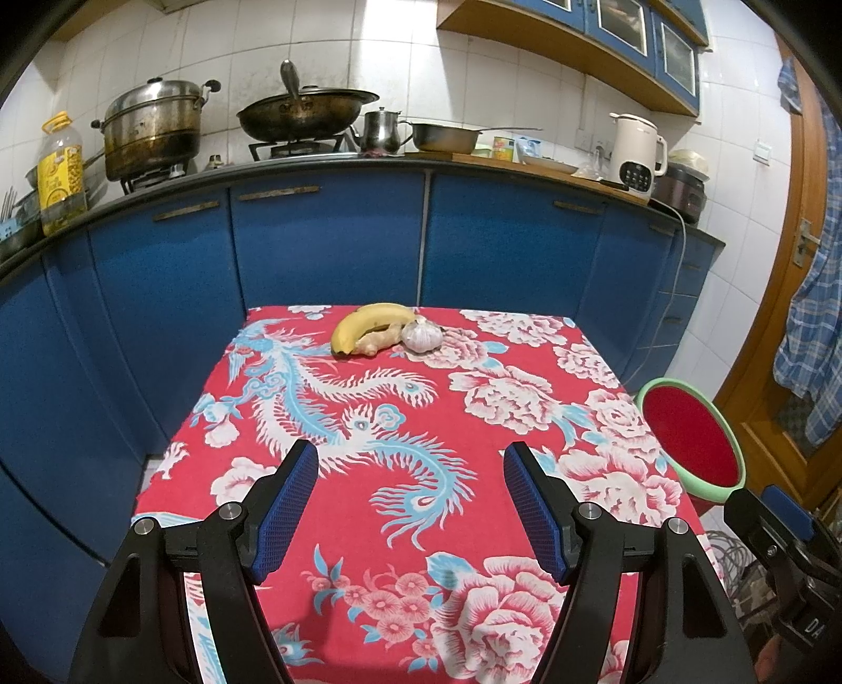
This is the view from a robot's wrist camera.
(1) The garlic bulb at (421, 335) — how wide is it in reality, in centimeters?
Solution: For the garlic bulb at (421, 335), the width is 5.4 cm.
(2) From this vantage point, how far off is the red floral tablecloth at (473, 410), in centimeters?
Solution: The camera is separated from the red floral tablecloth at (473, 410) by 35.3 cm.
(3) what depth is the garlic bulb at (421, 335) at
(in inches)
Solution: Along the camera's viewing axis, the garlic bulb at (421, 335) is 16.6 in out.
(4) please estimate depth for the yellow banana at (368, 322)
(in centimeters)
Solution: The yellow banana at (368, 322) lies at roughly 45.2 cm from the camera.
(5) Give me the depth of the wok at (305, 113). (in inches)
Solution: The distance between the lens and the wok at (305, 113) is 20.6 in.
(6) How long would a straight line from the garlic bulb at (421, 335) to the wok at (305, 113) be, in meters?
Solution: The 3D distance between the garlic bulb at (421, 335) and the wok at (305, 113) comes to 0.564 m.
